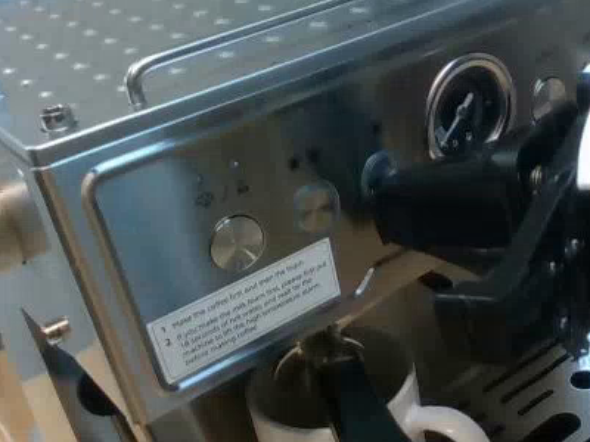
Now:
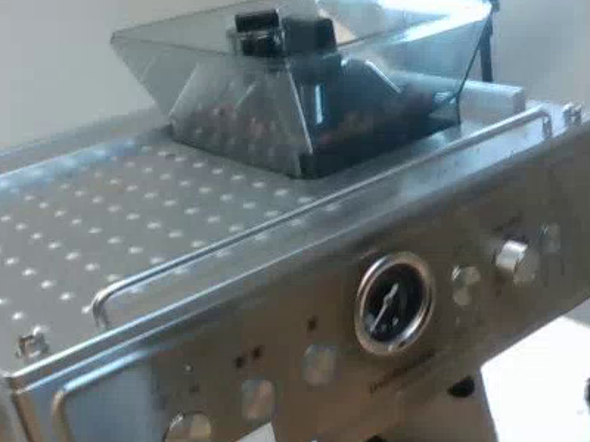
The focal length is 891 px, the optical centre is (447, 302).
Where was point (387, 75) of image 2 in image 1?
out of view
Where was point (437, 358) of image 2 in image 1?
hidden
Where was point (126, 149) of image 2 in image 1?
out of view
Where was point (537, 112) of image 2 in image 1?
out of view
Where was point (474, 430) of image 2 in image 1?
hidden
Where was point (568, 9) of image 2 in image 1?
out of view
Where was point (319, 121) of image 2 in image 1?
out of view
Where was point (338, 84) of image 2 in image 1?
out of view
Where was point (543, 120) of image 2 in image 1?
out of view
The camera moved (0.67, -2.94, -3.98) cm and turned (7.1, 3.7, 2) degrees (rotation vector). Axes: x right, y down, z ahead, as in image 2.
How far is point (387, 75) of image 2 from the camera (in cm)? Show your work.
Match in image 1: out of view, so can't triangulate
Estimated depth ≈ 42.0 cm
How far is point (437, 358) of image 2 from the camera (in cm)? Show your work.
Match in image 1: hidden, so can't triangulate
Estimated depth ≈ 41.1 cm
